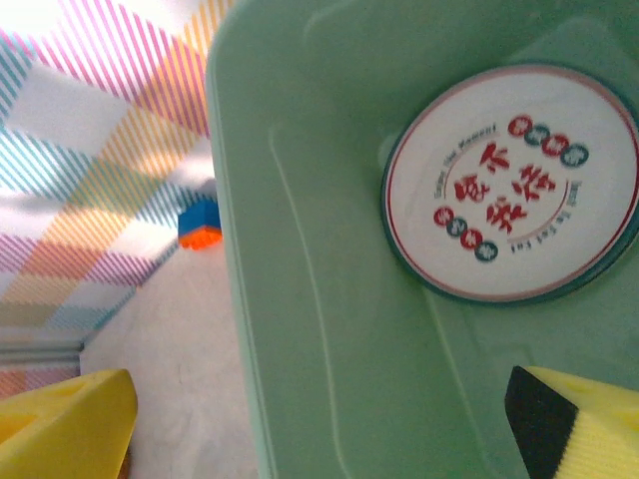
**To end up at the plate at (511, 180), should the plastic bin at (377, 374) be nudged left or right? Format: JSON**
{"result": "right"}

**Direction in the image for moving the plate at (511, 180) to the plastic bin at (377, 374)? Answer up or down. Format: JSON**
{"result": "down"}

